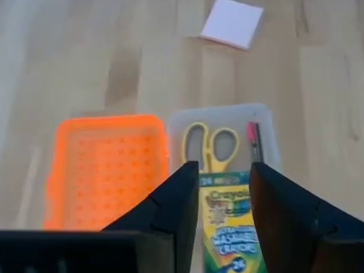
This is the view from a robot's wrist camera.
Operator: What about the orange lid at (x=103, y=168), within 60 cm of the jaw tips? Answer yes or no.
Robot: Yes
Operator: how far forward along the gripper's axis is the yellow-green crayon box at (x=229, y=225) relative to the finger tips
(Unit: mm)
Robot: The yellow-green crayon box at (x=229, y=225) is 166 mm ahead.
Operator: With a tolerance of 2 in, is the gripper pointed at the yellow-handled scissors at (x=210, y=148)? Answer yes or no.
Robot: No
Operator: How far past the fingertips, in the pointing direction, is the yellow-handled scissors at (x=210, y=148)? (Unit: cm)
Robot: About 24.8 cm, forward only.
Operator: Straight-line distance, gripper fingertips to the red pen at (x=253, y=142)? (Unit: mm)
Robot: The gap is 276 mm.
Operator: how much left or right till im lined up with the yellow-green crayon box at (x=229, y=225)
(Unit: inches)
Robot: 0.9 in to the right.
